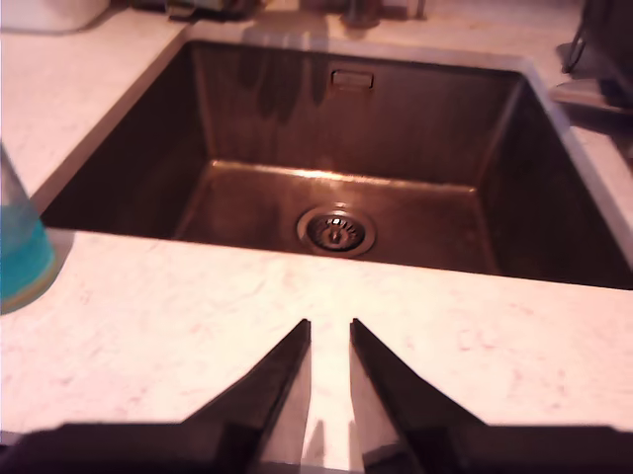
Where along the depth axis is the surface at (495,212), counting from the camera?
62.4 cm
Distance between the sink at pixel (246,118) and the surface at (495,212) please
38.3 cm
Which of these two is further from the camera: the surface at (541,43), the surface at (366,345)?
the surface at (541,43)
